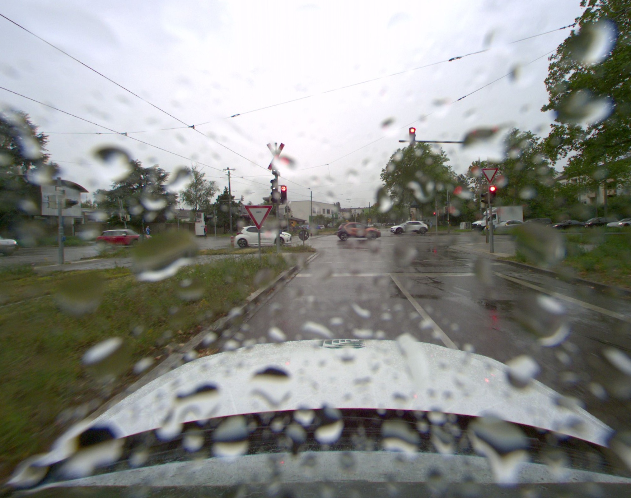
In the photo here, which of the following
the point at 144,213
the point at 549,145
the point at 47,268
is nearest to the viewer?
the point at 47,268

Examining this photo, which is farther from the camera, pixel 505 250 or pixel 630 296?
pixel 505 250

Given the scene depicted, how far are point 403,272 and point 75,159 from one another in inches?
578

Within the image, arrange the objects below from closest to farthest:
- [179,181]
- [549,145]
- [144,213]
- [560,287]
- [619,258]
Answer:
[560,287] < [619,258] < [549,145] < [144,213] < [179,181]

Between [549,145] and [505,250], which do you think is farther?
[549,145]

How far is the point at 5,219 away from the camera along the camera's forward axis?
4332 centimetres

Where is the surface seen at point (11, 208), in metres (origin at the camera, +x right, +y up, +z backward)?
(-36.61, 4.95, -38.94)

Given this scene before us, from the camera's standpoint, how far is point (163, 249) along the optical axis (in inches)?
728

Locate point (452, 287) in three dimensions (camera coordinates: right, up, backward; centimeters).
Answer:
(326, -90, -704)

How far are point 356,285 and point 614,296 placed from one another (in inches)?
208

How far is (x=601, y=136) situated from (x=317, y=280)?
55.9 ft

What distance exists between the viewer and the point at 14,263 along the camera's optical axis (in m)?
10.5

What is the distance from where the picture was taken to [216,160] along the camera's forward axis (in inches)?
341

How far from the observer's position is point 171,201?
251ft

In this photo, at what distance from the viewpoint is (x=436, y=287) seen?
23.2ft

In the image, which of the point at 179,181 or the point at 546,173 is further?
the point at 179,181

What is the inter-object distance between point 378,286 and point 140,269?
841cm

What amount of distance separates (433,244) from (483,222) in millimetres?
17153

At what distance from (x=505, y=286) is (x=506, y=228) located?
84.0 feet

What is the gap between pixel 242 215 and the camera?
9.05m

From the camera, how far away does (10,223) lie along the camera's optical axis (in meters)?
47.6

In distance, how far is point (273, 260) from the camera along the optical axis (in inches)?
383

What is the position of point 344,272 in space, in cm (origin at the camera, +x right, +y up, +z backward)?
(92, -70, -921)
